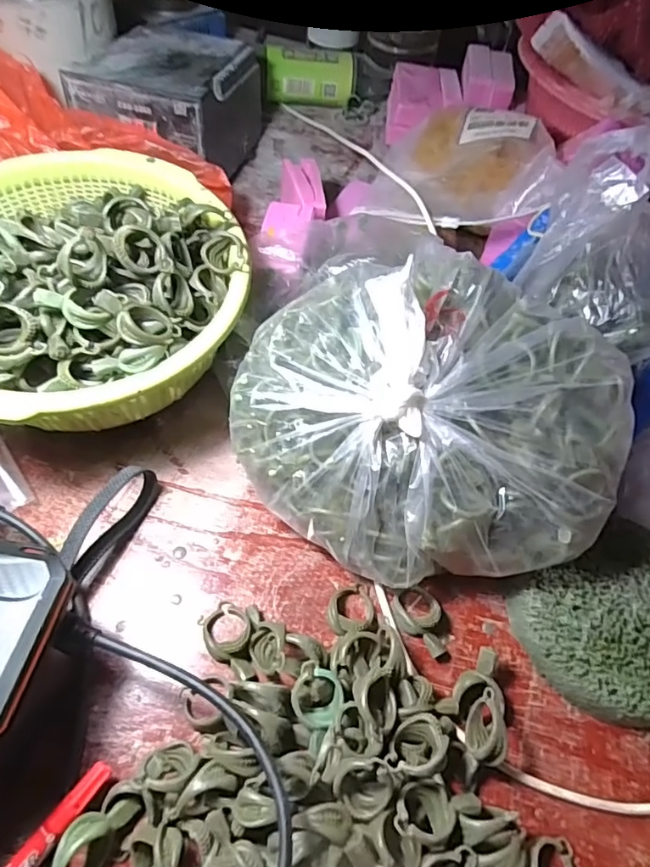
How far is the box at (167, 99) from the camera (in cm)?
45.6
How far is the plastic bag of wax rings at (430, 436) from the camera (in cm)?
27.5
